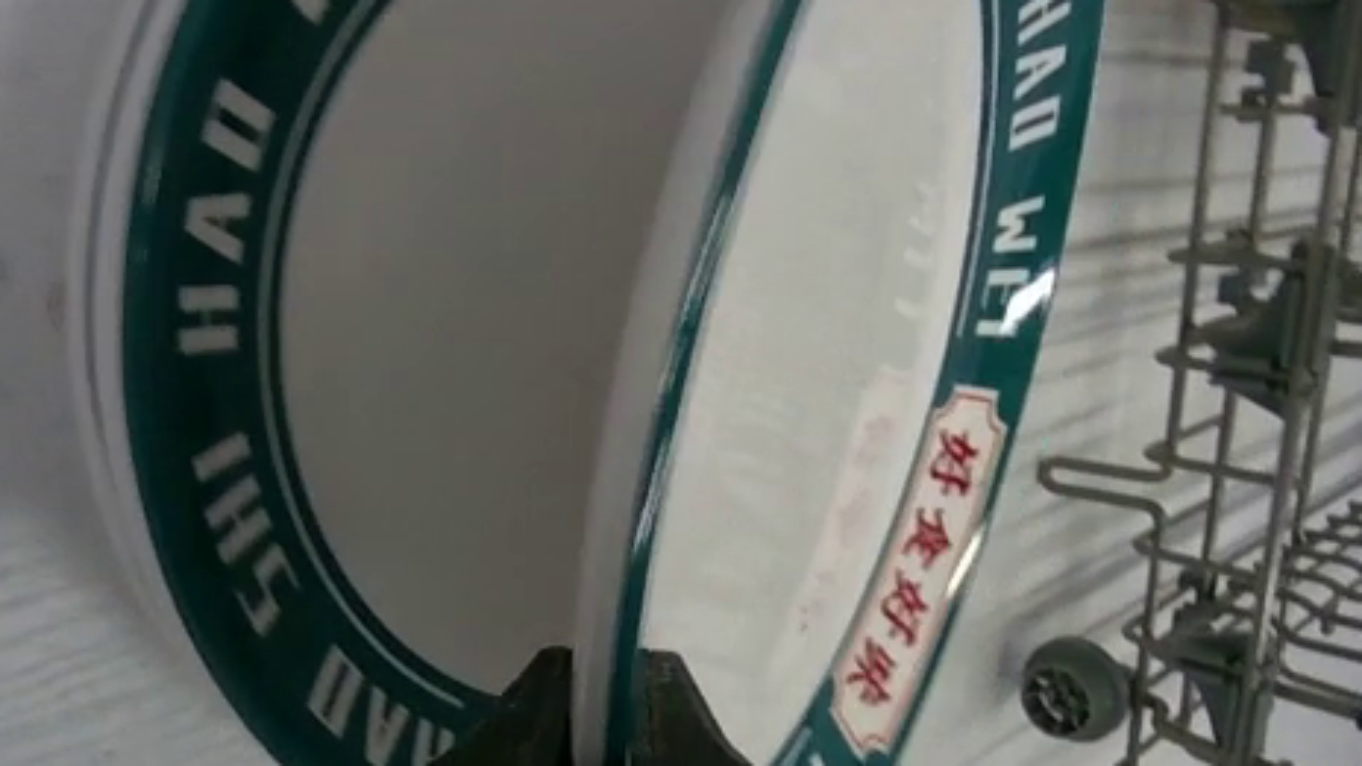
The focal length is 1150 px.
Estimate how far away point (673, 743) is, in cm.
10.7
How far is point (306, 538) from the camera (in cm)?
17.1
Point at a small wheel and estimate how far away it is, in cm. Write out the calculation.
Location: (1075, 691)
Edges: (1022, 689), (1128, 689)
Size in pixels = 1128 - 1022 = 106 px
Physical size ~ 3.3 cm
Distance = focal length * physical size / size in pixels = 1150 * 3.3 / 106 = 35.8 cm
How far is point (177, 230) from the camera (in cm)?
13.6
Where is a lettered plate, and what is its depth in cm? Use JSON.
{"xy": [861, 224], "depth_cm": 21.9}
